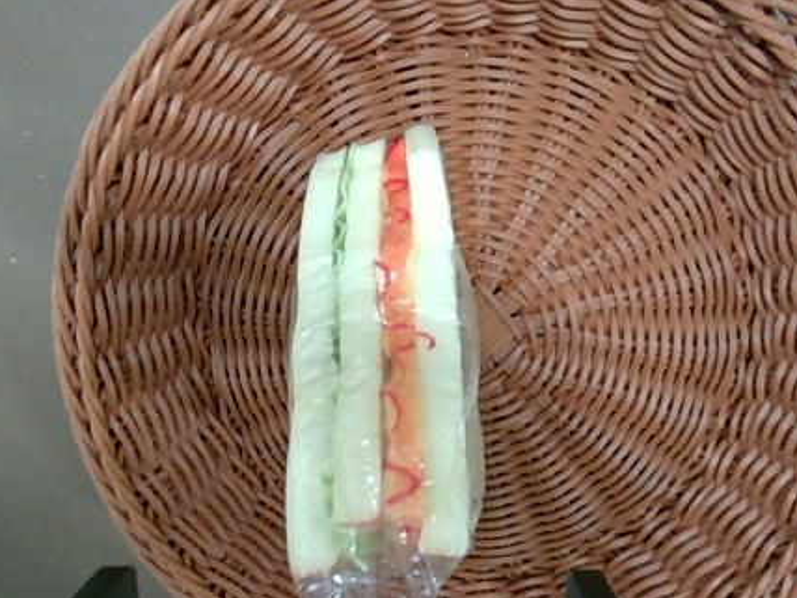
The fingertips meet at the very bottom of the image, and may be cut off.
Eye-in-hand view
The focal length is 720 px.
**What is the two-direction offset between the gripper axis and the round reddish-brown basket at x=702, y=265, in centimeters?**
right: 12.3 centimeters and up: 6.5 centimeters

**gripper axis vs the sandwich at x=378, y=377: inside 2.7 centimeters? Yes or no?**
no

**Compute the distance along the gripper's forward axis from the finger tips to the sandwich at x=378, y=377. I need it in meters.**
~0.045 meters

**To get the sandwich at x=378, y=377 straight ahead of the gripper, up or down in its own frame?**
up

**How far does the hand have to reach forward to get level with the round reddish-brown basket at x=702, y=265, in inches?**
~4.7 inches

